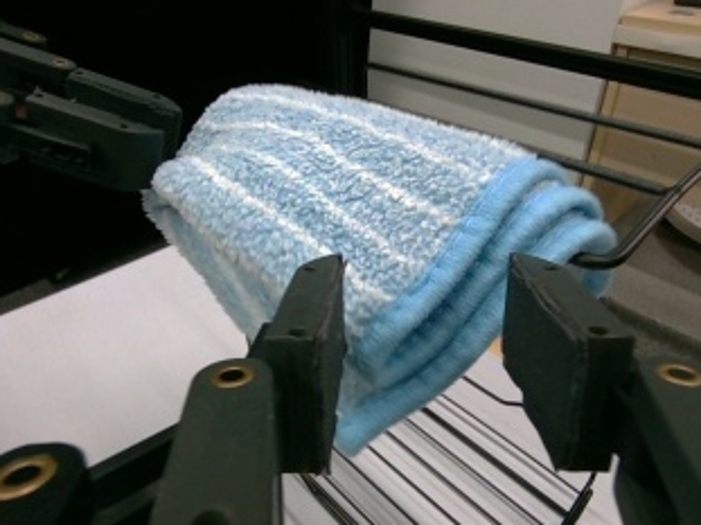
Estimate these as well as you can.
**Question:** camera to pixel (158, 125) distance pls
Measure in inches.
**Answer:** Roughly 7.4in.

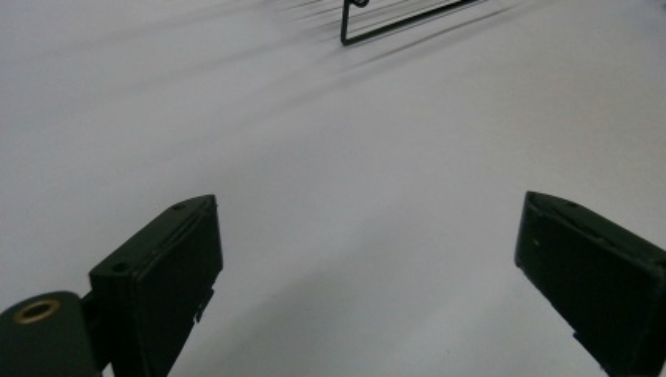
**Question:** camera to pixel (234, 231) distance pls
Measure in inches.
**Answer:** Roughly 6.2in.

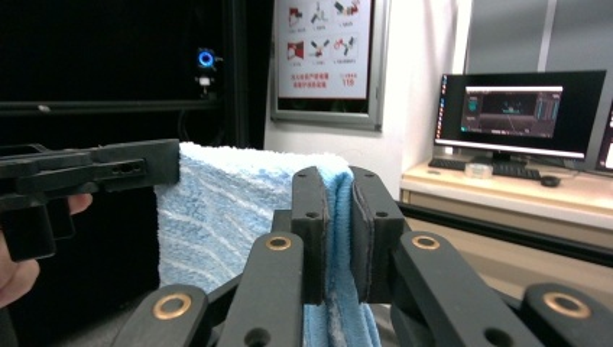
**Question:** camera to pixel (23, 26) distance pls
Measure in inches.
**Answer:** Roughly 36.6in.

